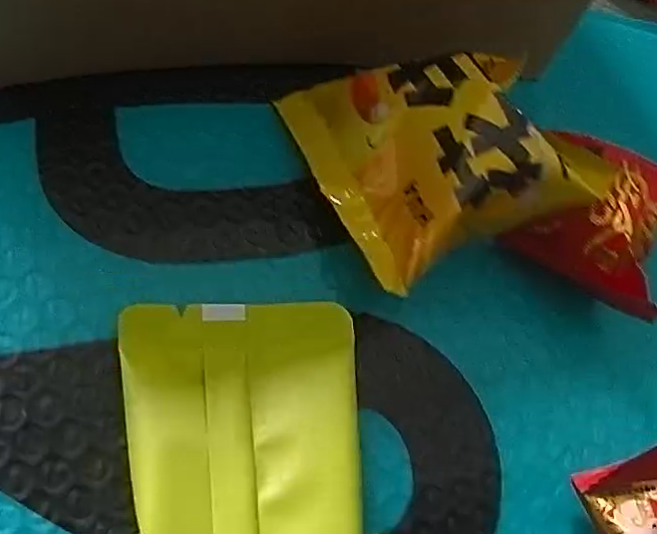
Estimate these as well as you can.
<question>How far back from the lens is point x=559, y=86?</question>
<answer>24 centimeters</answer>
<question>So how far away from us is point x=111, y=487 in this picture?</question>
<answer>12 centimeters</answer>
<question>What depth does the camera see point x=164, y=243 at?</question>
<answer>15 centimeters</answer>
